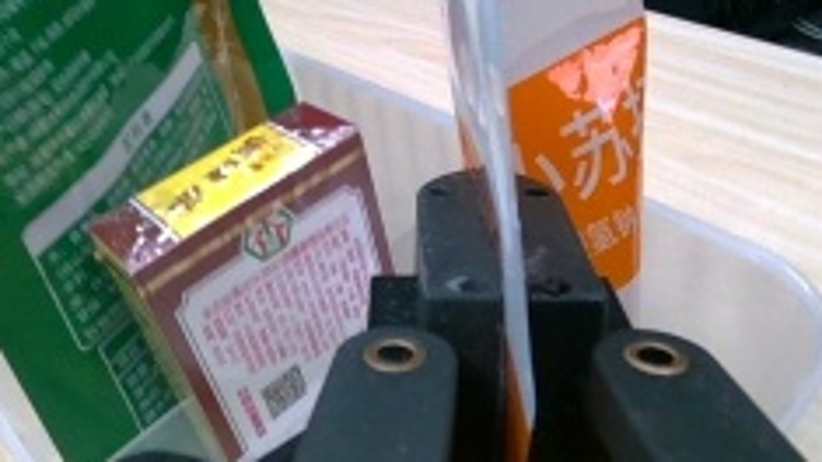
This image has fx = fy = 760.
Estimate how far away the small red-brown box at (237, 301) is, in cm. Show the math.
Actual size ~ 5.7 cm
Edge pixels: (159, 348), (379, 219)
Apparent size = sqrt((379 - 159)**2 + (348 - 219)**2) = 255 px
Depth = focal length * actual size / apparent size = 760 * 5.7 / 255 = 17.0 cm
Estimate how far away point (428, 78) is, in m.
0.435
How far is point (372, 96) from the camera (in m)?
0.256
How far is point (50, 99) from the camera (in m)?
0.149
